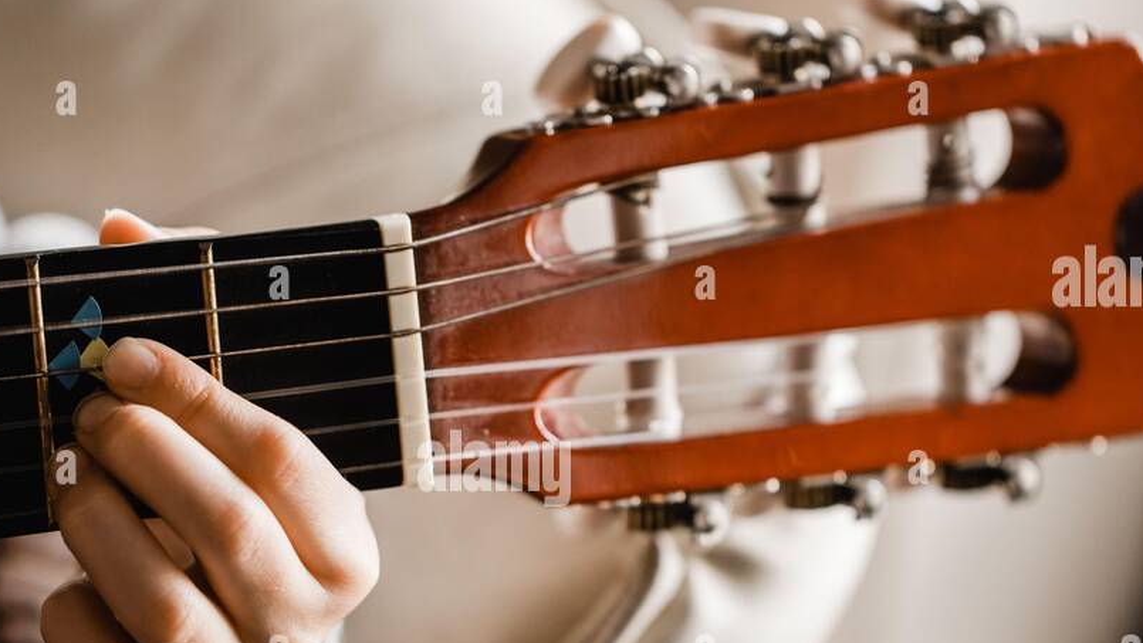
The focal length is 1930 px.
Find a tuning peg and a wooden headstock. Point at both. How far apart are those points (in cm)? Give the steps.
Tuning peg: at (778, 44), depth ~ 37.2 cm
Wooden headstock: at (863, 268), depth ~ 37.6 cm
Gap in the image plane ~ 4.6 cm
Depth gap = 37.6 - 37.2 = 0.4 cm
Total distance = sqrt(gap in the image plane**2 + depth gap**2) = sqrt(4.6**2 + 0.4**2) = 4.6 cm
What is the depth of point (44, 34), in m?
0.506
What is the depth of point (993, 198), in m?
0.371
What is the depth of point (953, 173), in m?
0.375
